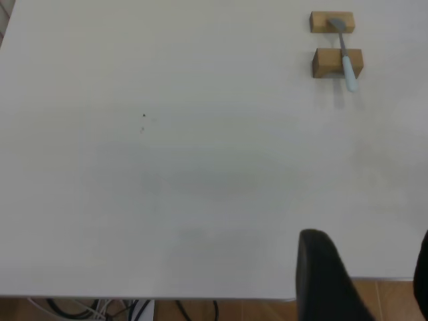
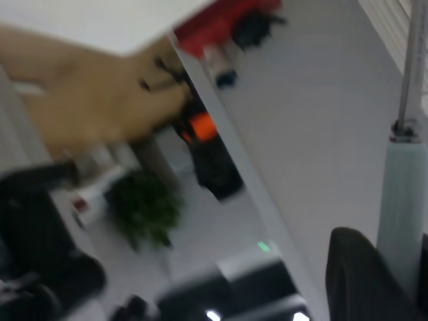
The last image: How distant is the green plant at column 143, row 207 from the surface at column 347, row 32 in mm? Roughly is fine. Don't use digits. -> Three thousand five hundred twenty-three millimetres
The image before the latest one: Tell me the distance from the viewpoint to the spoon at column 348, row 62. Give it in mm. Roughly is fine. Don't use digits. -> Five hundred thirty-four millimetres
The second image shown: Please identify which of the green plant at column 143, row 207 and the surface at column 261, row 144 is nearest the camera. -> The surface at column 261, row 144
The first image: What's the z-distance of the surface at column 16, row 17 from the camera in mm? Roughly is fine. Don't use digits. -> Six hundred nineteen millimetres
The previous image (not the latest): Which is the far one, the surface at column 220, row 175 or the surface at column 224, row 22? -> The surface at column 224, row 22
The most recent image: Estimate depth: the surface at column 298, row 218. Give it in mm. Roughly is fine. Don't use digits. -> One thousand four hundred ninety-four millimetres
